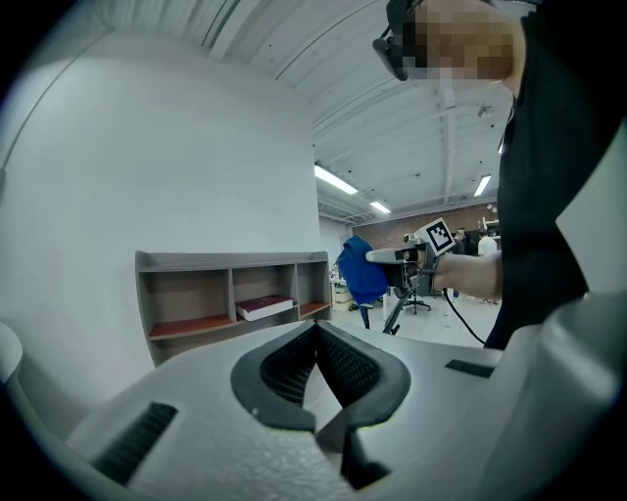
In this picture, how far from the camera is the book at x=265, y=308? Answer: Around 21.1 in.
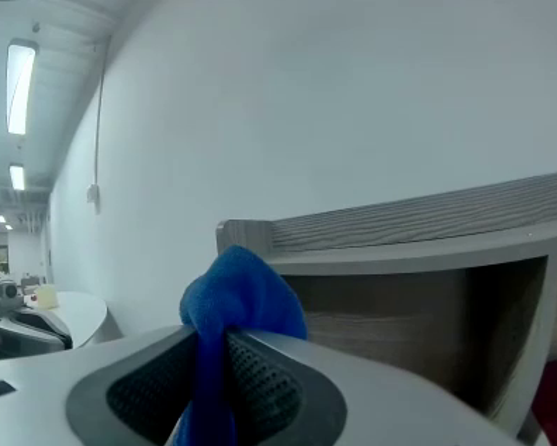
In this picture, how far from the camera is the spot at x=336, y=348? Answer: Around 12.2 in.
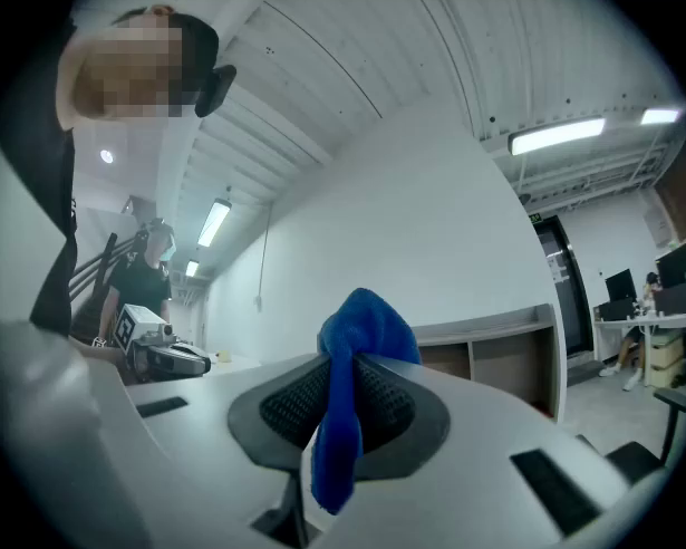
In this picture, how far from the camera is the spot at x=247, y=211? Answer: Around 84.4 in.
